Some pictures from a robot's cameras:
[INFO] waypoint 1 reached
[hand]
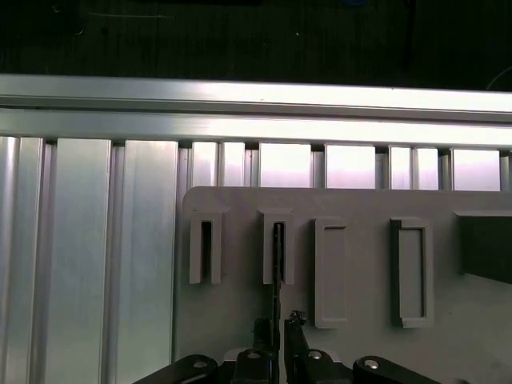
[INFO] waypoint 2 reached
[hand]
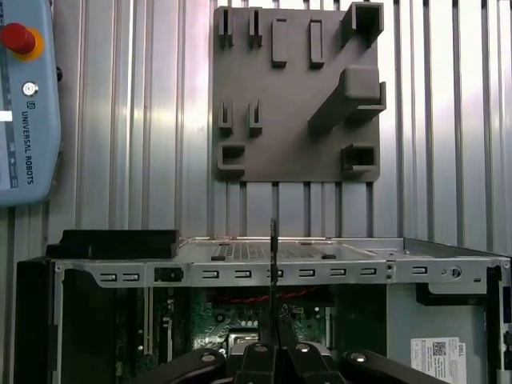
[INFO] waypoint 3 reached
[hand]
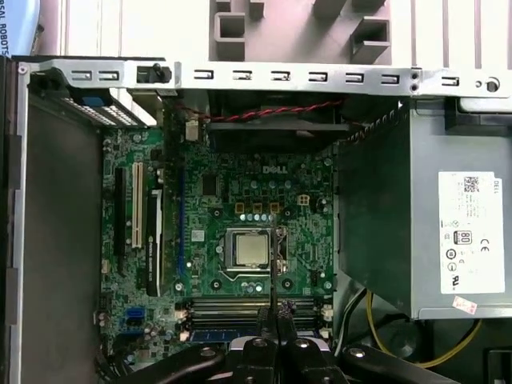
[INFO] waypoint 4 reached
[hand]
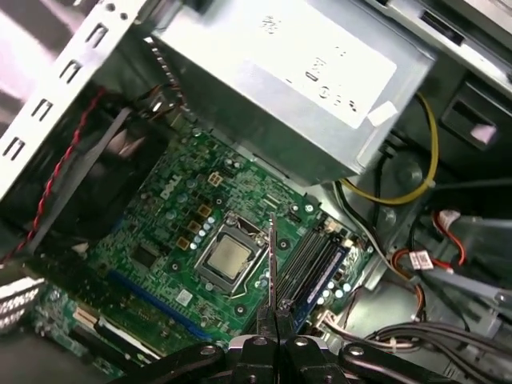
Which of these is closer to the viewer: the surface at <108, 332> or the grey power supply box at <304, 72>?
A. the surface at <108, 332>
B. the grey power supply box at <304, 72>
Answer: B. the grey power supply box at <304, 72>
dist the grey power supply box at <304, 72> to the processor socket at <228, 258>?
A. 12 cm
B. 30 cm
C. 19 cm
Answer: C. 19 cm
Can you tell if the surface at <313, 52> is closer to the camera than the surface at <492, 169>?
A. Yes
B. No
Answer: A. Yes
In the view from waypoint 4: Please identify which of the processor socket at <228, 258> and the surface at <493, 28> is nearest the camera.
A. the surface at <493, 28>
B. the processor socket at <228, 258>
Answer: A. the surface at <493, 28>
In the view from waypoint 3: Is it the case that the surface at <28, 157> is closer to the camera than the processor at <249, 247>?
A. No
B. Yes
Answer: B. Yes
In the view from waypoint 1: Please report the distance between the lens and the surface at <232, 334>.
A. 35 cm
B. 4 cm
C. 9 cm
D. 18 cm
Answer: D. 18 cm
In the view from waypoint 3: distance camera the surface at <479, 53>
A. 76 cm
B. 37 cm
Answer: B. 37 cm
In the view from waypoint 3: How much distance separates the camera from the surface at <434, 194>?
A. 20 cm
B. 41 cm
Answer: A. 20 cm
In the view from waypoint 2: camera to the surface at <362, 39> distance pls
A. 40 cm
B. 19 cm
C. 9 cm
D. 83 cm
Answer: A. 40 cm
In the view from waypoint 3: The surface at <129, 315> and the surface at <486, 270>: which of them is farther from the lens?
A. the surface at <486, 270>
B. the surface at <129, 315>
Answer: B. the surface at <129, 315>
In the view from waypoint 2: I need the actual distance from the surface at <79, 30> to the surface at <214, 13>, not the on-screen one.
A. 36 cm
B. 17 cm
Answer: B. 17 cm
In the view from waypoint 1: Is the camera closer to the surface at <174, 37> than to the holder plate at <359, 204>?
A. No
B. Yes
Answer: A. No
